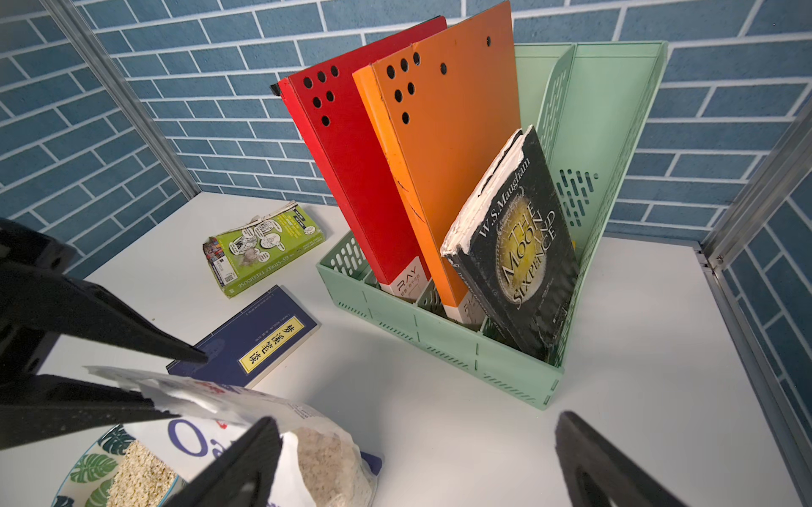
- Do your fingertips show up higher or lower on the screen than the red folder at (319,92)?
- Lower.
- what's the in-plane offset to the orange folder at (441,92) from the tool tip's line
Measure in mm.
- Right 25 millimeters; up 101 millimeters.
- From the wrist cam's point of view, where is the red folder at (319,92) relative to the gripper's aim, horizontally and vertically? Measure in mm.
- Left 84 millimeters; up 102 millimeters.
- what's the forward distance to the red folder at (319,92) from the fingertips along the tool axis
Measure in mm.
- 230 millimeters.
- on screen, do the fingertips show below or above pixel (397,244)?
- Below.
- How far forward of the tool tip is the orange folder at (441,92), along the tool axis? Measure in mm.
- 222 millimeters.
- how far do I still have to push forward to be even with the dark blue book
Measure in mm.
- 286 millimeters.
